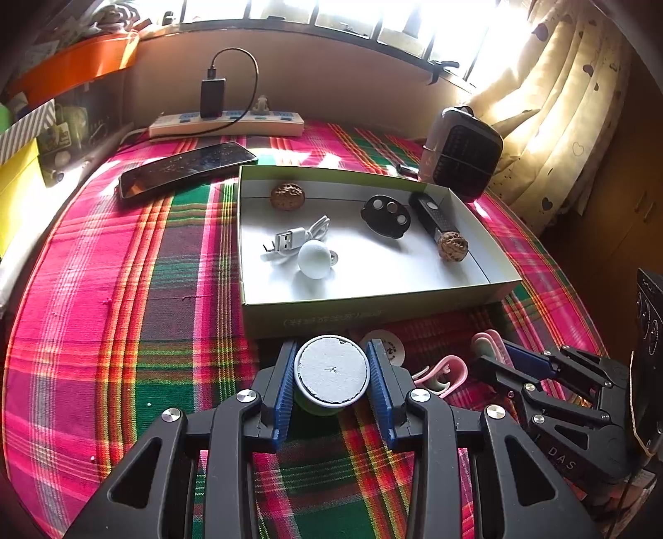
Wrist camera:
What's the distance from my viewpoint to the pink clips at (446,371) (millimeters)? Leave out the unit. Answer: 140
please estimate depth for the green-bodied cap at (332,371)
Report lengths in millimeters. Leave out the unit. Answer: 105
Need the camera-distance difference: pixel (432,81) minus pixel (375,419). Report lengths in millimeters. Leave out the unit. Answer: 311
